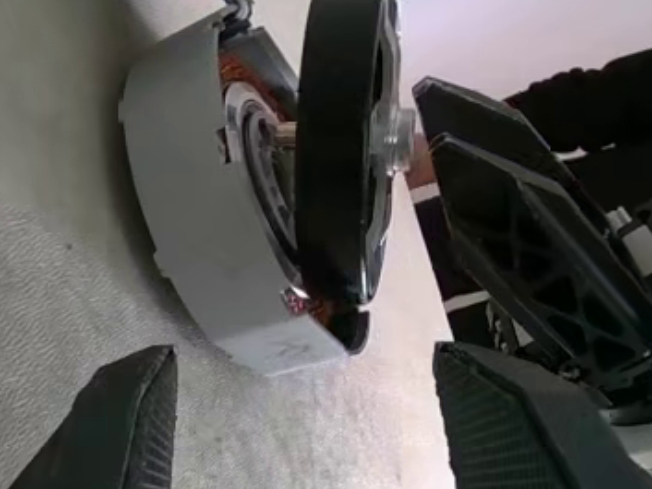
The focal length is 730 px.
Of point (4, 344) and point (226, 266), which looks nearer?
point (4, 344)

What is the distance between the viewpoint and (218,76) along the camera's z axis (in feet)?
0.500

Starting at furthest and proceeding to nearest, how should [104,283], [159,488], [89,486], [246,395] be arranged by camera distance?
[246,395] > [104,283] > [159,488] > [89,486]

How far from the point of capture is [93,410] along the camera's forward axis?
84 millimetres

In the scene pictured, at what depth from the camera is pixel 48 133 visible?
5.36 inches

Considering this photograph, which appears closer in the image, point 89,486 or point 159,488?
point 89,486

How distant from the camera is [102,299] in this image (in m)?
0.134

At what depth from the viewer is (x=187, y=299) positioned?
154mm

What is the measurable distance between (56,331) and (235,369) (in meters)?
0.067

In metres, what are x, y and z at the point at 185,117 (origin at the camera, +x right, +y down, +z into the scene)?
(-0.029, -0.026, 0.150)

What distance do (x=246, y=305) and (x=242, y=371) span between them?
34 millimetres

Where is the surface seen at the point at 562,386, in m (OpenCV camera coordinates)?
(0.025, 0.015, 0.081)

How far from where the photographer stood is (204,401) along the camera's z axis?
15.8cm

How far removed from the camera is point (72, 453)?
0.074 metres

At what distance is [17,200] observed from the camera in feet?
0.393

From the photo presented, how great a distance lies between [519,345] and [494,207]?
2.19 inches

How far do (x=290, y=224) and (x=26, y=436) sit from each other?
8.3 centimetres

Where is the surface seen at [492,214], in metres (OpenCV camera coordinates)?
(0.040, -0.007, 0.185)

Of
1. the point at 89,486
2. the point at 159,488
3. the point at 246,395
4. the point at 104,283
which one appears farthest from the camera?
the point at 246,395

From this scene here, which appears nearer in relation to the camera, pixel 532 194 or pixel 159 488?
pixel 159 488

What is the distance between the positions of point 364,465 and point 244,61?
14.2 cm

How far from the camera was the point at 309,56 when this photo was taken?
0.157m
